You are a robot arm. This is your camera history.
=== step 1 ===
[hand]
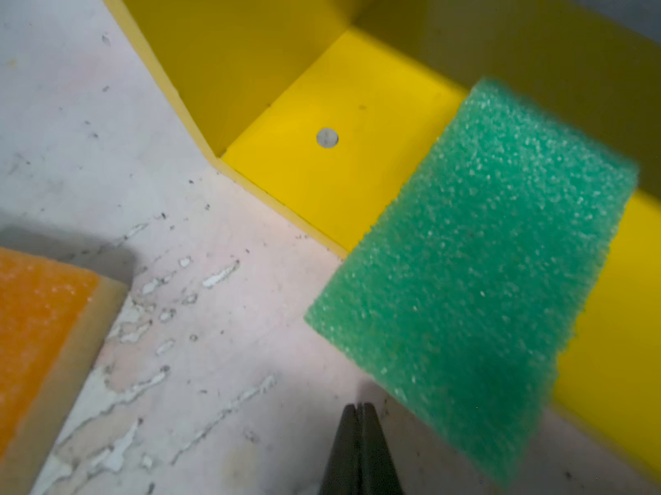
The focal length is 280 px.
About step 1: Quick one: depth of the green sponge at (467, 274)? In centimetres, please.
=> approximately 8.5 centimeters
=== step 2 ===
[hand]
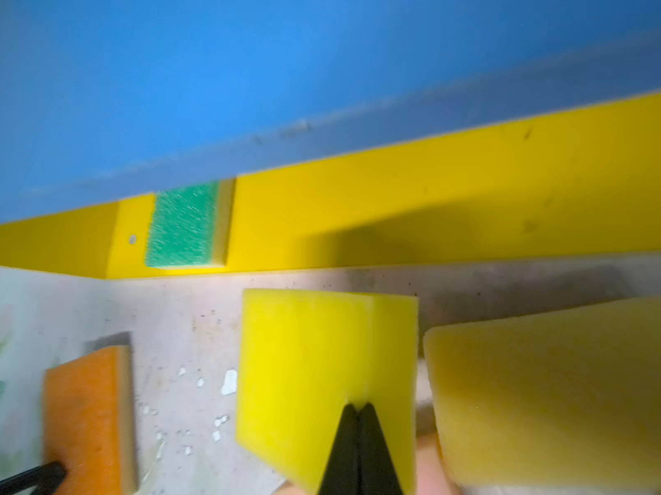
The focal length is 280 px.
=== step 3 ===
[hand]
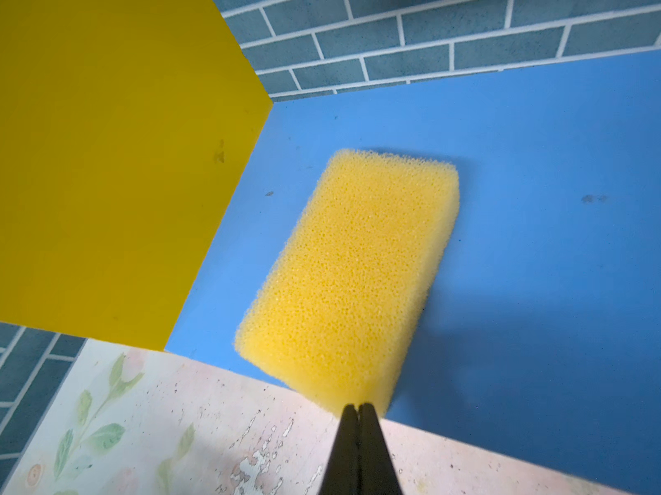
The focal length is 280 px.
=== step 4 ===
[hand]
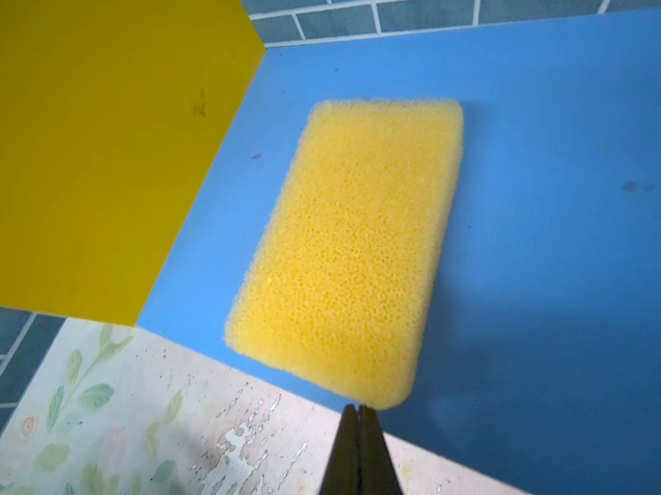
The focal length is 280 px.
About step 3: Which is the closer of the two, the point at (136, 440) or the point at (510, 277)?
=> the point at (510, 277)
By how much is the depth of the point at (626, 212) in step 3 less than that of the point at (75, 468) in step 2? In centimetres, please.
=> 12.4 centimeters
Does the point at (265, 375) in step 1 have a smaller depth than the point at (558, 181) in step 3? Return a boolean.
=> true
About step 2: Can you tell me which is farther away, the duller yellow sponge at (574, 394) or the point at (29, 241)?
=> the point at (29, 241)
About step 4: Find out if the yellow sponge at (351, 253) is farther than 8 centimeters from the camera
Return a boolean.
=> true
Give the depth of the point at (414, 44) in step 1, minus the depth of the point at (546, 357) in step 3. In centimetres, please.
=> 4.5 centimeters
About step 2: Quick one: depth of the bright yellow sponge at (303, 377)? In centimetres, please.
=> approximately 11.0 centimeters
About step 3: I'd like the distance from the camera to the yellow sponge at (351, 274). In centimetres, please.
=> approximately 12.2 centimeters
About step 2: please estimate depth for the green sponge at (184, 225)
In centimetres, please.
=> approximately 23.6 centimeters
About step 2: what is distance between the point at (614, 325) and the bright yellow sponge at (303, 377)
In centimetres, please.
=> approximately 13.8 centimeters
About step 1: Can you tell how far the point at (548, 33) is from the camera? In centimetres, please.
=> approximately 14.9 centimeters
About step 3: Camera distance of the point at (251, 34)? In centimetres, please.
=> approximately 44.3 centimeters
